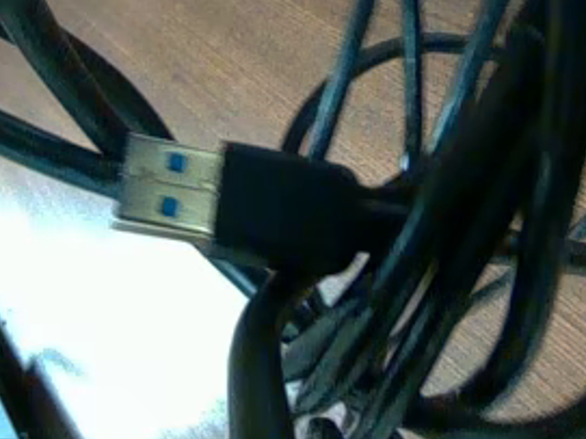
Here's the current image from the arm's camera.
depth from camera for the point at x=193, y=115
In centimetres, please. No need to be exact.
The point at x=193, y=115 sits about 46cm away.
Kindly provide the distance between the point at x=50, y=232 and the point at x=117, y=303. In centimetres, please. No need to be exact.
roughly 10cm
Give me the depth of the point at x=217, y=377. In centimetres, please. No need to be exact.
It's 39cm away.
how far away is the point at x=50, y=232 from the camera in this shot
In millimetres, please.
I'd say 514mm.
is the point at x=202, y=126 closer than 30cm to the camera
no
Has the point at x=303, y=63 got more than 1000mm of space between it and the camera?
no
